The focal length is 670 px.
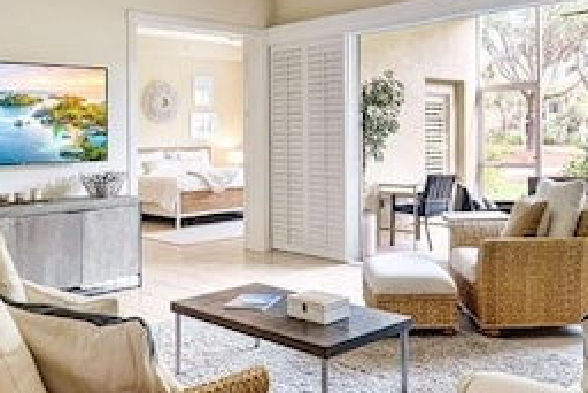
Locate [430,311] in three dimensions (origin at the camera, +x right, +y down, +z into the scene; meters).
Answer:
(0.79, 0.65, 3.83)

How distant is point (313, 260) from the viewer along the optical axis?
6.28m

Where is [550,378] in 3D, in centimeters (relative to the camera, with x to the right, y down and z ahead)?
(124, 87, 322)

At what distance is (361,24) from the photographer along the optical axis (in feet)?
18.9

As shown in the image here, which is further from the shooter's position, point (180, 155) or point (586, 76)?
point (180, 155)

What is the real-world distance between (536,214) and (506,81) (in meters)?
5.16

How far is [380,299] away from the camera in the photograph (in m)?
3.82

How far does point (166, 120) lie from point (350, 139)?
480 cm

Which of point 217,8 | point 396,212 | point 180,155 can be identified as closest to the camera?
point 217,8

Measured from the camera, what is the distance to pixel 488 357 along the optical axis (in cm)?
355

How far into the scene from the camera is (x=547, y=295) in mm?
3869

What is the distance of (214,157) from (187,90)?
1117mm

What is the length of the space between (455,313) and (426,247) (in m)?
3.63

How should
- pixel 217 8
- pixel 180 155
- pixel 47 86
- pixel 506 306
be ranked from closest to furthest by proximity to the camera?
pixel 506 306 < pixel 47 86 < pixel 217 8 < pixel 180 155

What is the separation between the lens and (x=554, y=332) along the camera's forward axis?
157 inches

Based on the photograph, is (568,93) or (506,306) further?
(568,93)

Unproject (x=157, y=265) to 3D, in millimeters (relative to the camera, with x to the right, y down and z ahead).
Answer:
(-1195, 599, 6156)

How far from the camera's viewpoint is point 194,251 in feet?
22.4

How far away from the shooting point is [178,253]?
671 cm

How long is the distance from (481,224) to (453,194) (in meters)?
2.34

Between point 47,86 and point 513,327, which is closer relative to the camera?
point 513,327

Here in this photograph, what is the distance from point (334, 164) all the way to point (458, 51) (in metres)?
3.63

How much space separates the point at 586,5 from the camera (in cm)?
824
